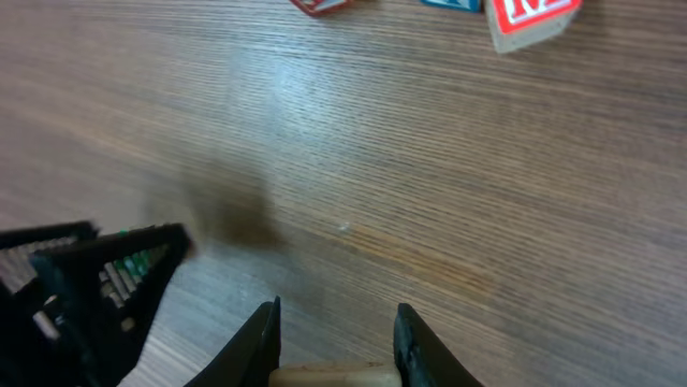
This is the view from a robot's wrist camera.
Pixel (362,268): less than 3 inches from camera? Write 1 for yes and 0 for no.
0
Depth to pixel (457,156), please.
Seen from the camera, pixel (457,156) lies at a depth of 184 millimetres.
